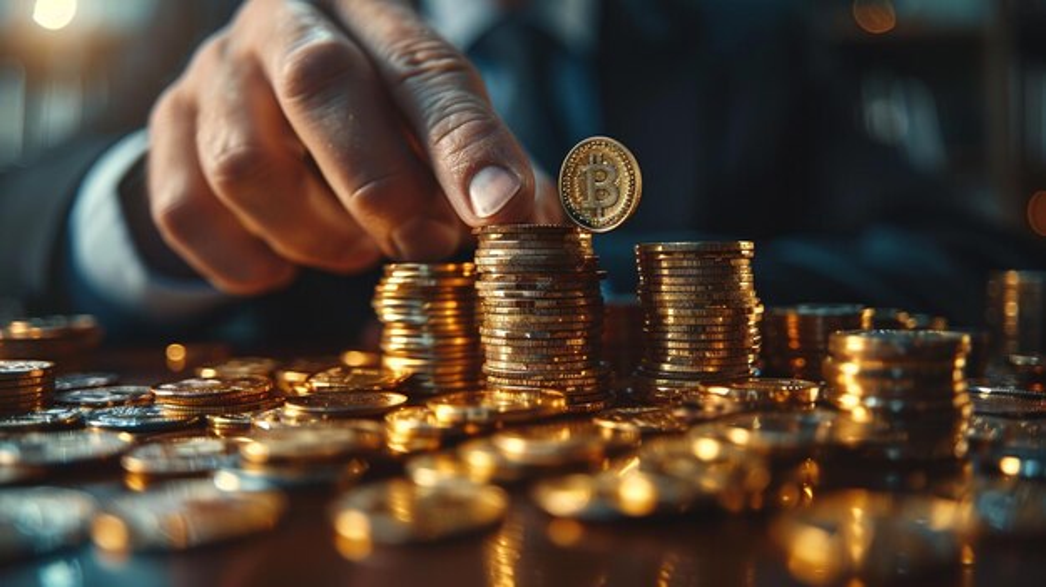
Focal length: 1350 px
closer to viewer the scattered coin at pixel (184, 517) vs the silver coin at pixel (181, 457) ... the scattered coin
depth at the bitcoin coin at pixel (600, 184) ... 31.8 cm
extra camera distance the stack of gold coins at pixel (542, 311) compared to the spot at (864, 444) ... 5.5 cm
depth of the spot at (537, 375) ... 29.8 cm
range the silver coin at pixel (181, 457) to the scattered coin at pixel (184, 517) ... 3.4 cm
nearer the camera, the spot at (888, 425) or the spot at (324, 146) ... the spot at (888, 425)
